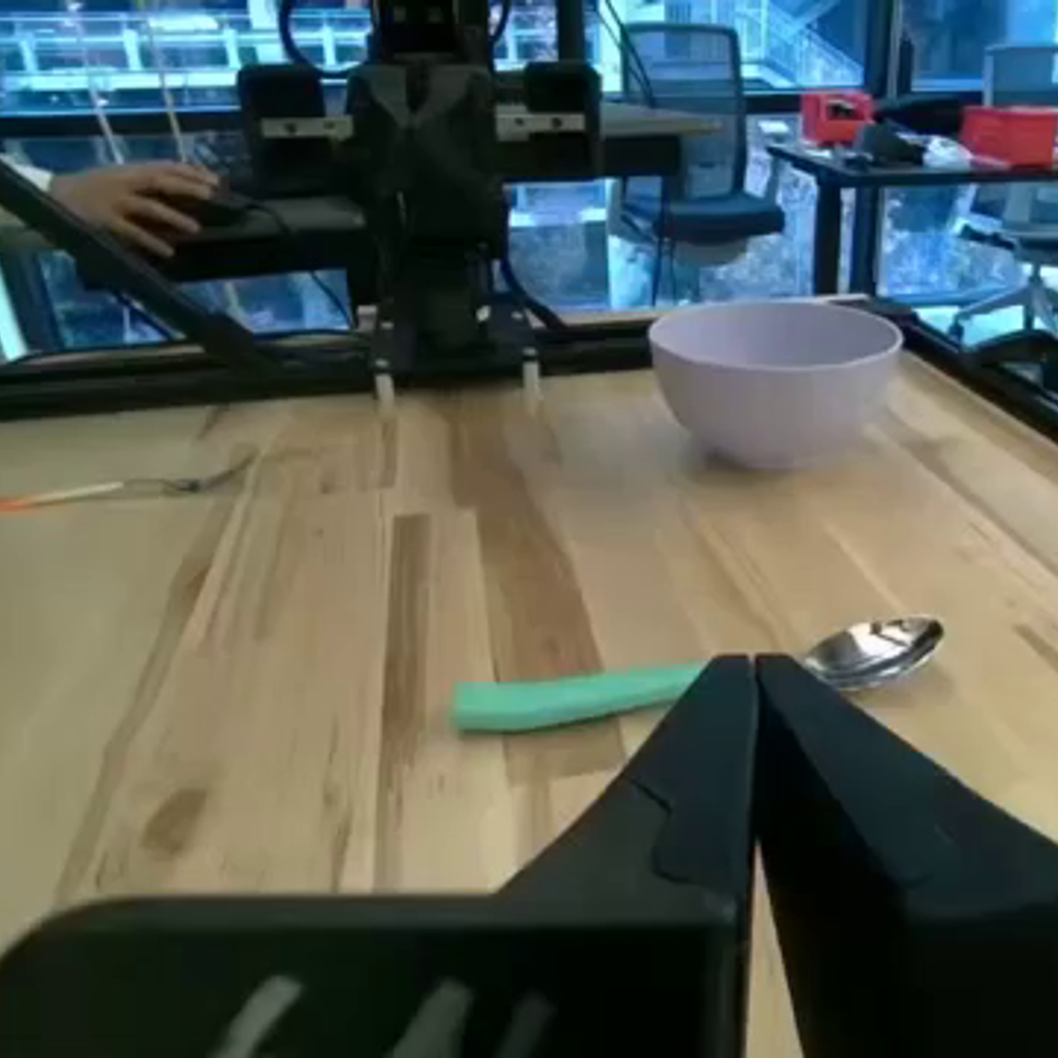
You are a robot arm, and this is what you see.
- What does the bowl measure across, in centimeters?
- 12.6 cm
